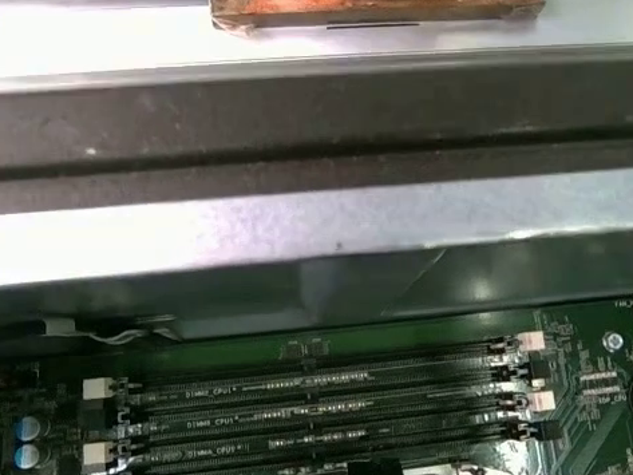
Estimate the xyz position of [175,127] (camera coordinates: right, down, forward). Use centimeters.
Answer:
(-1.3, -1.0, 5.2)

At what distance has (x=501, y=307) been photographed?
0.647 feet

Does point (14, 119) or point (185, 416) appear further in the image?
point (185, 416)

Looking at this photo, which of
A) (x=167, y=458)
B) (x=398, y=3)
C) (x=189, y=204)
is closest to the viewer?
(x=189, y=204)

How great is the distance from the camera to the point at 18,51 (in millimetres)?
247

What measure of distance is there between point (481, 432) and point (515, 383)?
22mm

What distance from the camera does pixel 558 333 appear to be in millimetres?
198

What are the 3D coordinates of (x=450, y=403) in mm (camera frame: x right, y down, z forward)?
(49, 60, 187)

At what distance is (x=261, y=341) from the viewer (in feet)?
0.63

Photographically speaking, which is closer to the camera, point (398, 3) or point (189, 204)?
point (189, 204)

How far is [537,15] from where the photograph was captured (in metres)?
0.26

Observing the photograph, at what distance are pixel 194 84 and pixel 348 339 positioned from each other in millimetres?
152

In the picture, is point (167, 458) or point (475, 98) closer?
point (475, 98)

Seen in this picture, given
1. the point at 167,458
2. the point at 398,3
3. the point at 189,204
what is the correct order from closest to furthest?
the point at 189,204
the point at 167,458
the point at 398,3

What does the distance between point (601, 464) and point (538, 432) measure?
35mm

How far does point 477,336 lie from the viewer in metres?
0.19

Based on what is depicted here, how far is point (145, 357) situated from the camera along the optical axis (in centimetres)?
19.1

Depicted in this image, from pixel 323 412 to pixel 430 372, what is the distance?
0.137 ft

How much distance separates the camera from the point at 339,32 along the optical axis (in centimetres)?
25.4

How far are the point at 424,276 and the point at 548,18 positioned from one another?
19.7 cm

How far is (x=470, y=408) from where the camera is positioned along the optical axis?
187mm

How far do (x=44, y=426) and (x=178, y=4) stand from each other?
7.47 inches

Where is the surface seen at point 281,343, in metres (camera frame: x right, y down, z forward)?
(-0.013, 0.039, 0.193)
